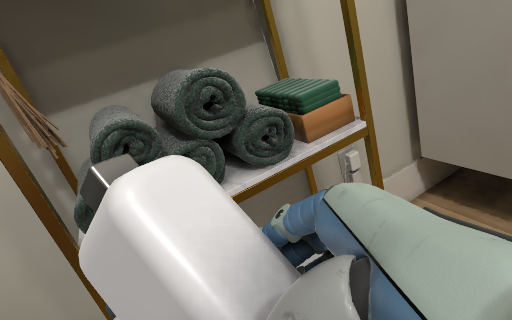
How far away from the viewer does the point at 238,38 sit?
2.734ft

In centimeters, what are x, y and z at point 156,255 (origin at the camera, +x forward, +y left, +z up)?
(11.5, 3.6, -3.4)

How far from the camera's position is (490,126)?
911mm

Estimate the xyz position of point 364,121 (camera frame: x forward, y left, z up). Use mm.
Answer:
(655, -221, 78)

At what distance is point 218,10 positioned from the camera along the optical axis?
79.4 cm

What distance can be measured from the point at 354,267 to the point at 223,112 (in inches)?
19.33

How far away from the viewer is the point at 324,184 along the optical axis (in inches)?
42.57

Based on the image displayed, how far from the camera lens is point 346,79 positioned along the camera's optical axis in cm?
101.9

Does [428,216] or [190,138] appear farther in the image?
[190,138]

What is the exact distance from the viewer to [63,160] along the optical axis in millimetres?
678

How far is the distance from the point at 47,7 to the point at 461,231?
806 mm

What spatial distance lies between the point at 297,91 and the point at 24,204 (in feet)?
2.099

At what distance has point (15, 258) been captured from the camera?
0.724 meters

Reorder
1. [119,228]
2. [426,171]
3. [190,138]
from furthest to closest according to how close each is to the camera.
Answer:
1. [426,171]
2. [190,138]
3. [119,228]

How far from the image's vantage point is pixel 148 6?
724mm

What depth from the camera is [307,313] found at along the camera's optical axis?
7.2 cm

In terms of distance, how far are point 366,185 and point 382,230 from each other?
0.036 m

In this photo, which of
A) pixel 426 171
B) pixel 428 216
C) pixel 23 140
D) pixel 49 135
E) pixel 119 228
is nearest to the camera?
pixel 428 216

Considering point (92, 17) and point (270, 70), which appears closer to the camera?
point (92, 17)

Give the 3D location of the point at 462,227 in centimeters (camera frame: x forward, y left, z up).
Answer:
(6.9, -4.4, -1.5)

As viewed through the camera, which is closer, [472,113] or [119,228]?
[119,228]

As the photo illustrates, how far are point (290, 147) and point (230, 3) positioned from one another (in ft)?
1.436
